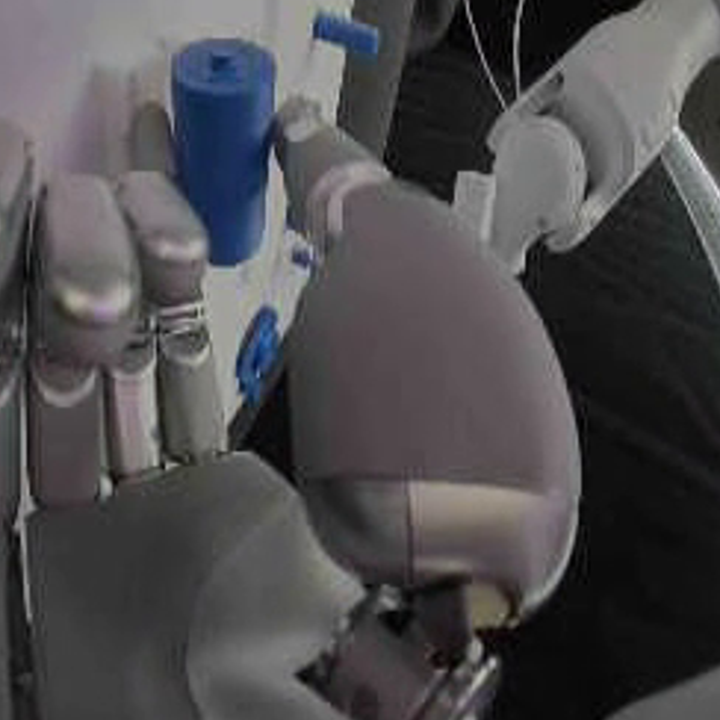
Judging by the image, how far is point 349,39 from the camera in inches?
7.95

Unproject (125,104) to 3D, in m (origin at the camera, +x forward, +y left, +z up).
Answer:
(0.101, 0.075, 0.066)

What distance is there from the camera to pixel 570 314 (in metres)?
1.314

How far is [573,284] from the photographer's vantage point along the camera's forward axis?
1393mm

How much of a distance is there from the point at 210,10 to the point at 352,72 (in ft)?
0.833

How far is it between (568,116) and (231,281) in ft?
1.026

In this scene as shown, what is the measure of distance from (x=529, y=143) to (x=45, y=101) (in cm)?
34.6

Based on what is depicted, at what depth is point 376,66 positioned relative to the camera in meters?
0.423

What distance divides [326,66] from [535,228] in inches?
8.28

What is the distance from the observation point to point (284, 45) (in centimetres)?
18.5

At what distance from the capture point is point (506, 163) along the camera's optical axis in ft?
1.089

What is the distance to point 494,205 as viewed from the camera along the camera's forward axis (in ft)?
1.137

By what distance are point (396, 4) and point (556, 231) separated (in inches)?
11.85

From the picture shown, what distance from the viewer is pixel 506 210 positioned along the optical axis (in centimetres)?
34.3

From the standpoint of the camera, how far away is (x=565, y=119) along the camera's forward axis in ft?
1.056

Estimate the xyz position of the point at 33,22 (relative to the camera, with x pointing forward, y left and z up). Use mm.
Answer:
(58, 78, 65)

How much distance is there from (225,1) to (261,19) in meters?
0.032

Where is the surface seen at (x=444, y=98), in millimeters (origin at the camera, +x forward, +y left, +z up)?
(1993, -519, 1085)
